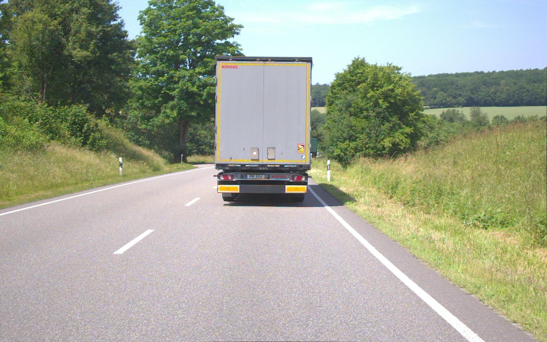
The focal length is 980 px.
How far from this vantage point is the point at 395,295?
10389 mm

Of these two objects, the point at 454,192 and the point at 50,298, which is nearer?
the point at 50,298

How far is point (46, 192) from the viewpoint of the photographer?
29.2m

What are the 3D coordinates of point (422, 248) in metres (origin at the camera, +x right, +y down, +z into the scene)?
(2.29, 1.21, 14.81)

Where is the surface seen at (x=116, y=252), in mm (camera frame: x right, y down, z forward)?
(-2249, 1234, 14200)

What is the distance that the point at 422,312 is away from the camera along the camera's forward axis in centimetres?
922

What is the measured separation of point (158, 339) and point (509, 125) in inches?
1368

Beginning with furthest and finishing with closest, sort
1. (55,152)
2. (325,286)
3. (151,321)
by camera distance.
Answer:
(55,152) → (325,286) → (151,321)

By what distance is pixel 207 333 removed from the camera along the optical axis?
8.09 metres

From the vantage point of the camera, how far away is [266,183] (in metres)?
26.5

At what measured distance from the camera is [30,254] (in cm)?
1383

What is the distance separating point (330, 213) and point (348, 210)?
58 centimetres

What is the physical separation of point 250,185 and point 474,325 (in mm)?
17476

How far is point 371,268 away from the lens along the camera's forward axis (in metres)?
12.7

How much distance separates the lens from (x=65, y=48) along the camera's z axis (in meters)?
65.4

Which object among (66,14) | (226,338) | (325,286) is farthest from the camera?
(66,14)

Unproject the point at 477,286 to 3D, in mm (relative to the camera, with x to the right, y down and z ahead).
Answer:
(2243, 1285, 10641)

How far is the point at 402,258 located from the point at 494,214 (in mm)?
5363

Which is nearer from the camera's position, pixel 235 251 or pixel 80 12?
pixel 235 251

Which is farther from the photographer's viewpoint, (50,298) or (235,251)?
(235,251)

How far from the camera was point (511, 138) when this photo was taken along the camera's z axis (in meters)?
38.2

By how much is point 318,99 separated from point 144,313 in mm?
15990

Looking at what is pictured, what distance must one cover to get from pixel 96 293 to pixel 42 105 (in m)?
48.8
